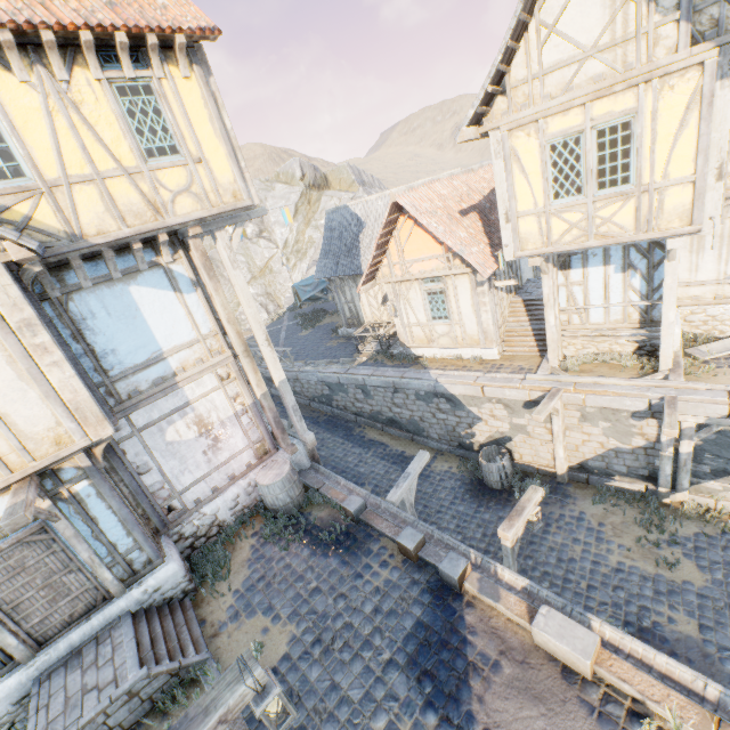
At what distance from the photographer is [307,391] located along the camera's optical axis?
17938 millimetres

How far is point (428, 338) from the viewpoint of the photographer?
48.1 ft

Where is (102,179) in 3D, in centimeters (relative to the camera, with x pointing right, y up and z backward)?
(-455, 321, -631)

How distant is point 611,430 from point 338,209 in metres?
15.9

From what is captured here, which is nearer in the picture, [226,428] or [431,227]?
[226,428]

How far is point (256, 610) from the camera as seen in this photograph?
7039mm

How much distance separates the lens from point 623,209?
7.79 meters

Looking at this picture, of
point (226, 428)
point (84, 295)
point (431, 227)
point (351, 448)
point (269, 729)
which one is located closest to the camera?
point (269, 729)

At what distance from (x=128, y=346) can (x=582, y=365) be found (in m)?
12.3

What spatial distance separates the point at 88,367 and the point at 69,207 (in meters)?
2.87

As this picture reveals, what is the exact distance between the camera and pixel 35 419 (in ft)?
18.9

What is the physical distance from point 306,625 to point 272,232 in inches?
1533

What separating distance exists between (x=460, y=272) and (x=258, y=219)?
113 ft

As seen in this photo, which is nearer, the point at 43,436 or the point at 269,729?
the point at 269,729

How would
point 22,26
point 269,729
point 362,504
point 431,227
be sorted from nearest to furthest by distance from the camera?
point 269,729, point 22,26, point 362,504, point 431,227

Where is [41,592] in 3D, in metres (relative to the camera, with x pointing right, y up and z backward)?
(-5.56, -3.91, -6.27)

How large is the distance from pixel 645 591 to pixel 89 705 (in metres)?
11.0

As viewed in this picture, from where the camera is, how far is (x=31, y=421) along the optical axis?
18.8 ft

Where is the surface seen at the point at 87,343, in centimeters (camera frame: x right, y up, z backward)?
(-529, 40, -695)

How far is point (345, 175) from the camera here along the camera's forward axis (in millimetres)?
43562

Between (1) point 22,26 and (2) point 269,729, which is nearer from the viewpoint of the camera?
(2) point 269,729

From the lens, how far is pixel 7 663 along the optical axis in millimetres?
6152

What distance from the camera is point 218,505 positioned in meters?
8.88
